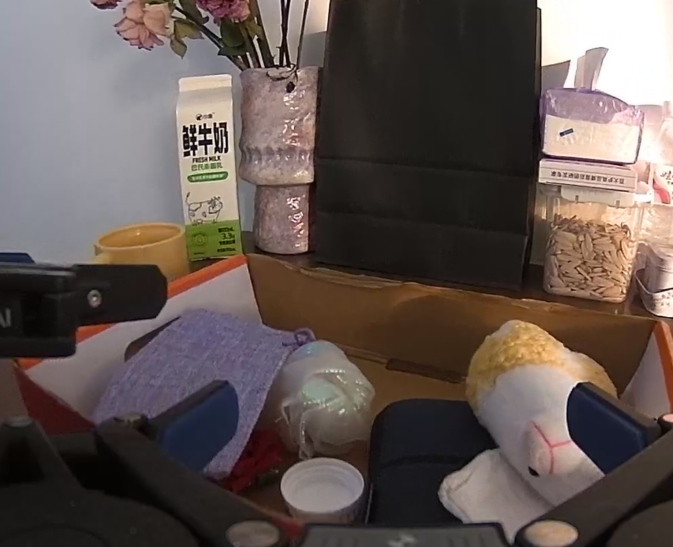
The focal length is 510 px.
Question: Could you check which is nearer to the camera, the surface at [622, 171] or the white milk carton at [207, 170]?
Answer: It's the surface at [622, 171].

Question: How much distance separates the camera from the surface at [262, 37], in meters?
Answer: About 0.559 m.

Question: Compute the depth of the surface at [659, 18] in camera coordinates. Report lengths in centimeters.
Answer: Somewhere near 45.6 cm.

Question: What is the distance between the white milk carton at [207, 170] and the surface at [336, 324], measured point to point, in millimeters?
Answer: About 314 mm apart.

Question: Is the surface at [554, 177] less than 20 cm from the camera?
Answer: no

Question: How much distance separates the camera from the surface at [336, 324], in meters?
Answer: Somewhere near 0.393 m.

